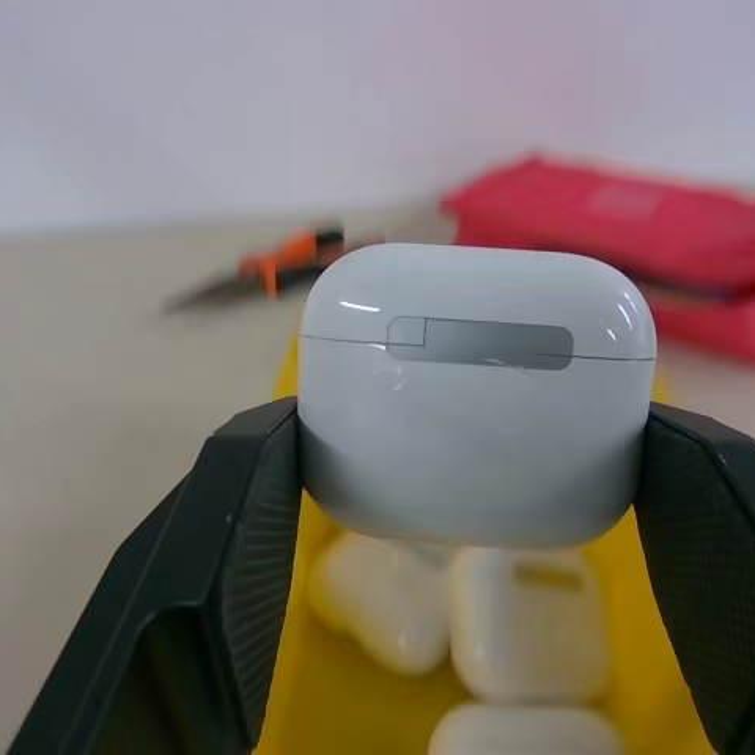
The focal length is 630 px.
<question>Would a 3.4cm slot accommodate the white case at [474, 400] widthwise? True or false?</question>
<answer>false</answer>
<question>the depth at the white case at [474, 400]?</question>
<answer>about 0.085m</answer>
